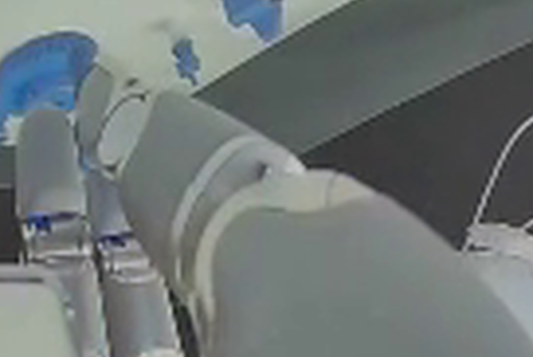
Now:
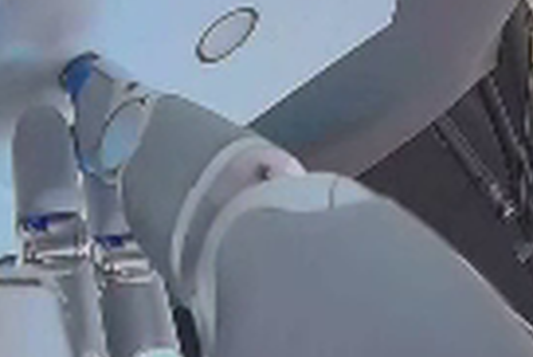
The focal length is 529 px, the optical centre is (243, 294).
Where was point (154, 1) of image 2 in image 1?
out of view
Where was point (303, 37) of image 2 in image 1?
out of view
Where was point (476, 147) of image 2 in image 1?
out of view
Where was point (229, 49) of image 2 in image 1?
out of view
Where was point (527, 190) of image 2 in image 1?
out of view
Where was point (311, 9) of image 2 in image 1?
out of view
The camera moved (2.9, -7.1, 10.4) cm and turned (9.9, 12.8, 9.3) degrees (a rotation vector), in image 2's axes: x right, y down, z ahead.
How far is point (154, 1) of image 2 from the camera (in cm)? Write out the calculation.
In image 1: out of view, so can't triangulate
Estimated depth ≈ 12.6 cm
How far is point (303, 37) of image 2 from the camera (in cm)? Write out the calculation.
In image 1: out of view, so can't triangulate
Estimated depth ≈ 20.1 cm
